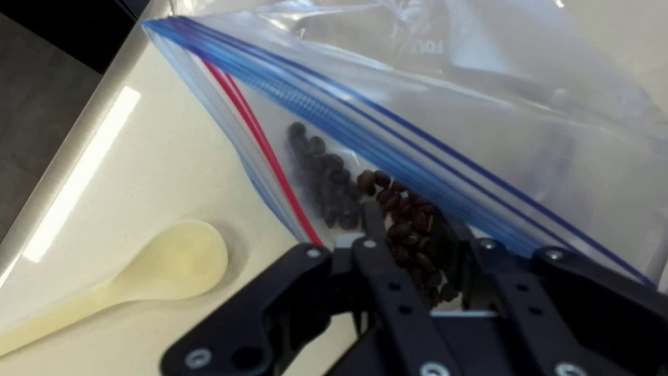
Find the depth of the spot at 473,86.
20.5cm
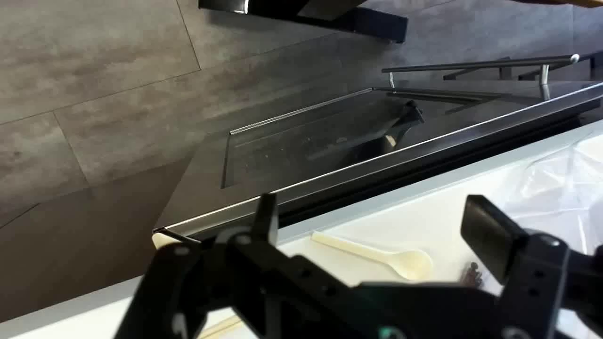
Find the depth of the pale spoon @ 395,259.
38.5cm
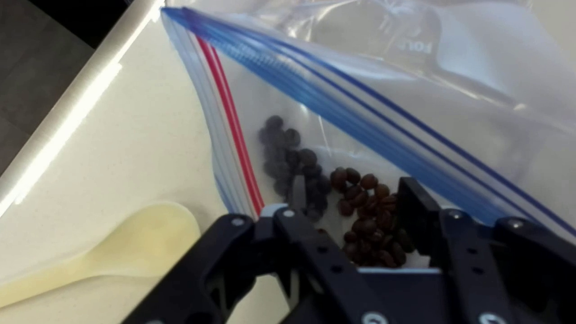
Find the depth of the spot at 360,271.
9.7cm
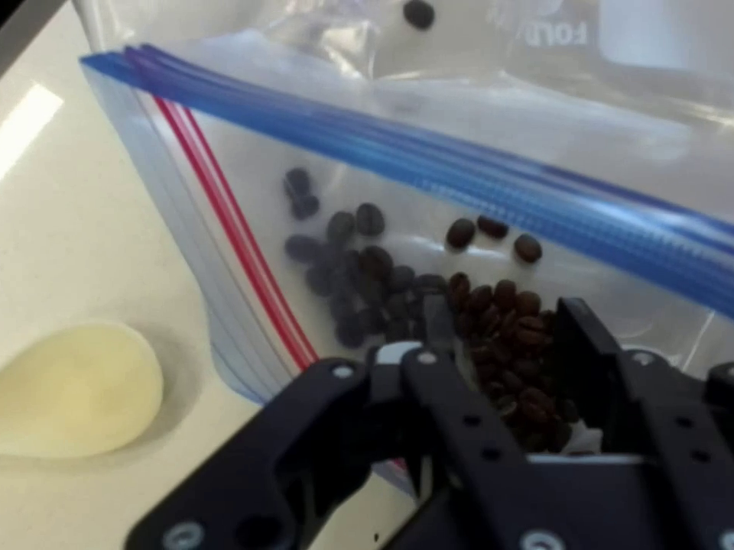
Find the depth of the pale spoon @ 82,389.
16.0cm
